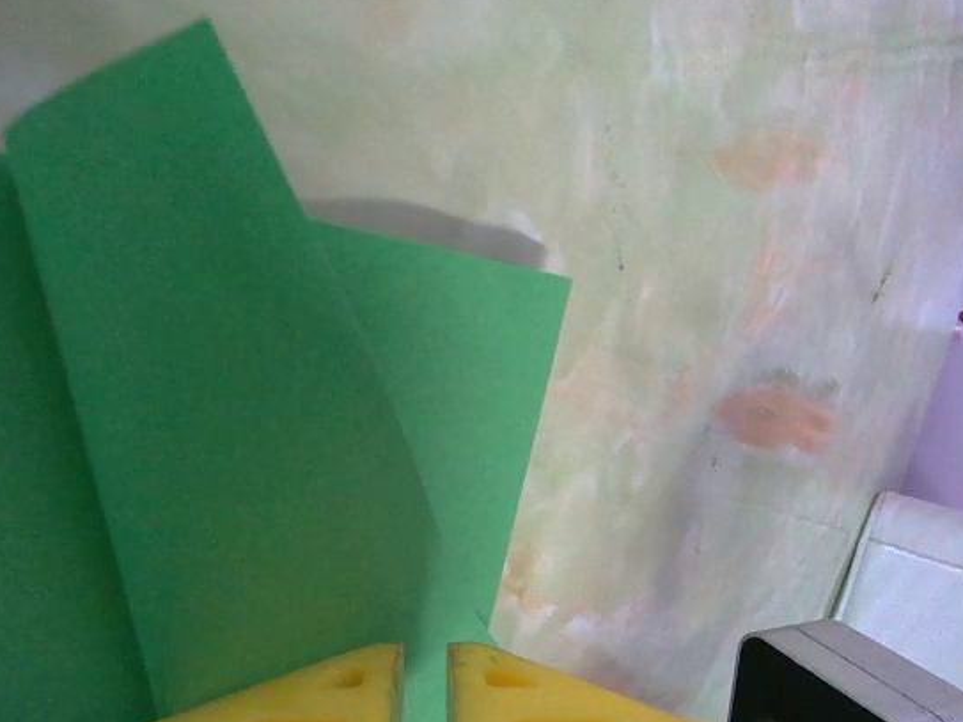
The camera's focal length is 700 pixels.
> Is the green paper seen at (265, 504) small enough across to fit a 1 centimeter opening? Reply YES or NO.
NO
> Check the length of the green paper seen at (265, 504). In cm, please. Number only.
6.4
